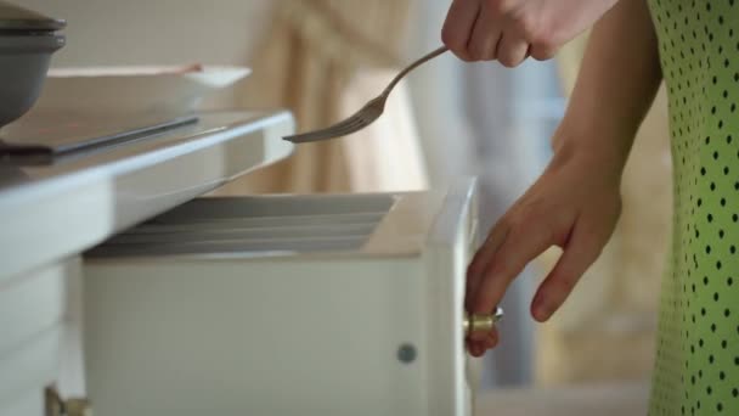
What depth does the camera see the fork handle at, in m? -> ~1.37m
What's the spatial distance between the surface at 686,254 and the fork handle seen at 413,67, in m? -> ~0.24m
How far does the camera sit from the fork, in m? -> ~1.36m
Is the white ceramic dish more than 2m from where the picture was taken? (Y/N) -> N
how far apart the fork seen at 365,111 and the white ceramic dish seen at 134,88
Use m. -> ~0.18m
